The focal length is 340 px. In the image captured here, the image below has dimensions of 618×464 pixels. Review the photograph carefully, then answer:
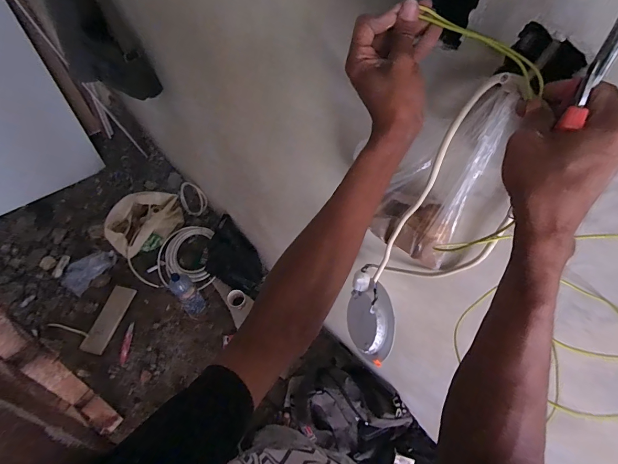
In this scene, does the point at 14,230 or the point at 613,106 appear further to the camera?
the point at 14,230

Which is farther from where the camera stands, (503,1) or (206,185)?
(206,185)

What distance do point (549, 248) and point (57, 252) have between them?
1.87m

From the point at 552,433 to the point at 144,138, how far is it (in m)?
2.03

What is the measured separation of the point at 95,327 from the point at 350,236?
1.45 m

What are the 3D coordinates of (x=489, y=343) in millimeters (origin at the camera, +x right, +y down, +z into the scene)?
(158, 98, 303)

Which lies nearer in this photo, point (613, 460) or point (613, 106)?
point (613, 106)

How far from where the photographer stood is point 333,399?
121.0 centimetres

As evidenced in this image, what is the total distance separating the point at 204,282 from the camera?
157.3cm

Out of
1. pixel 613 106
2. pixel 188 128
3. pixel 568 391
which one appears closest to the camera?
pixel 613 106

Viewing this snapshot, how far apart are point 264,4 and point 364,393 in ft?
3.71

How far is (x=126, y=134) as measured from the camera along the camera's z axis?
6.062 feet

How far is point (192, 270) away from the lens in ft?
5.13

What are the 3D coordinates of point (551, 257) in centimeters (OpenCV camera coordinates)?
(18.0, 1.9, 25.6)

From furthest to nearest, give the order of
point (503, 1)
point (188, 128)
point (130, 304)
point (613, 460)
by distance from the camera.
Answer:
point (188, 128) > point (130, 304) > point (613, 460) > point (503, 1)

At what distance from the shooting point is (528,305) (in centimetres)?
27.0

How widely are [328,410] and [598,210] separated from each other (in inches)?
43.13

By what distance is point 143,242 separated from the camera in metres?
1.53

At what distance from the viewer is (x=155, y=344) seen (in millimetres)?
1444

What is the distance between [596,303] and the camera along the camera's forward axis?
16.07 inches

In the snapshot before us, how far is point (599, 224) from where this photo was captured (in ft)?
1.20

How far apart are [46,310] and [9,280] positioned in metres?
0.21

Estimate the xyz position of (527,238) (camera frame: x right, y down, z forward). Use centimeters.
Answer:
(16.8, 0.5, 26.5)
